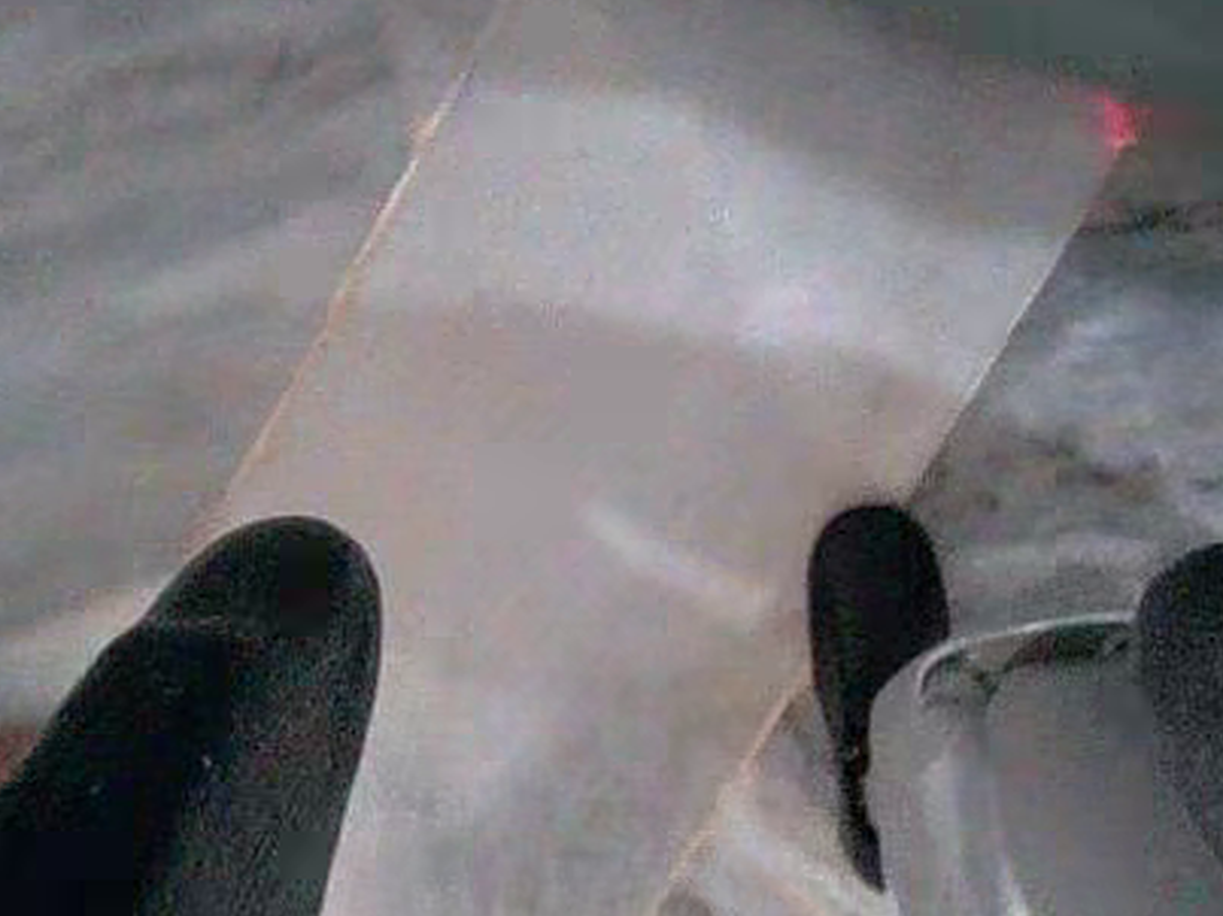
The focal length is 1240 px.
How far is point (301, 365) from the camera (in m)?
0.65
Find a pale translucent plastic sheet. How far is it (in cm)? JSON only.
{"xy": [711, 247], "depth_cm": 62.6}
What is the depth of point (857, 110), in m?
0.61
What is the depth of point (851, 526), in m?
0.62
